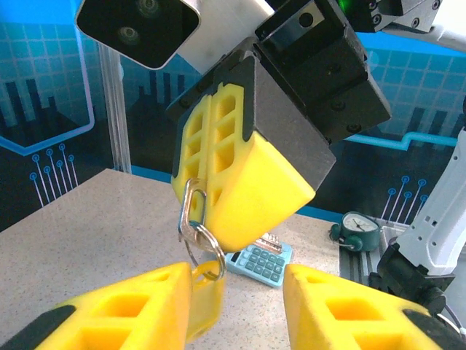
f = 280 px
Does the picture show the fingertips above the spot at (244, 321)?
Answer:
Yes
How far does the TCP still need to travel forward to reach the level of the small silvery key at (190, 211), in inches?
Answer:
0.7 in
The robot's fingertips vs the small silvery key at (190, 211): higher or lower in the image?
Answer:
Lower
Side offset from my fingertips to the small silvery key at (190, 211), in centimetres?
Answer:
Left by 1.7 cm
